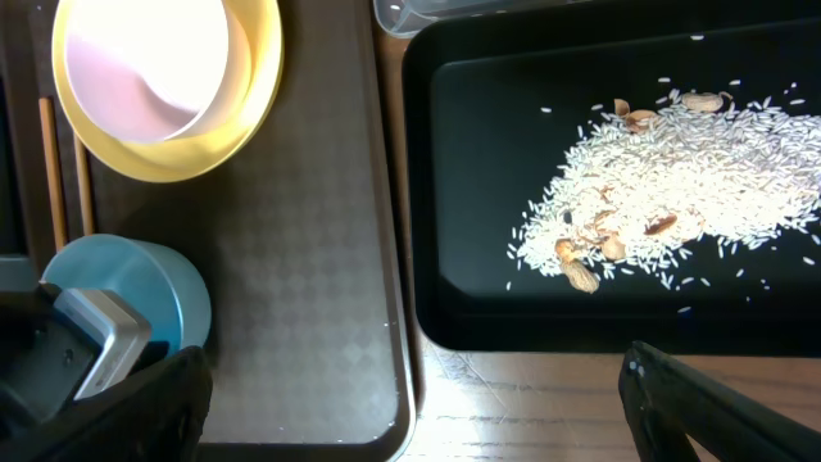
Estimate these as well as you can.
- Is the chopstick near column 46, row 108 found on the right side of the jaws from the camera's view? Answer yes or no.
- No
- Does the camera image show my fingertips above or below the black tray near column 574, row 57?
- Below
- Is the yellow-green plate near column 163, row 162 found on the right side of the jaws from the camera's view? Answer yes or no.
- No
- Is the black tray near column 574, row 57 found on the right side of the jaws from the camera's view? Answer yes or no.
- Yes
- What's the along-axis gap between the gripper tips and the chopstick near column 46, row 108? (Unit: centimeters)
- Roughly 26.6 cm
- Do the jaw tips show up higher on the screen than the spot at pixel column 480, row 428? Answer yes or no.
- Yes
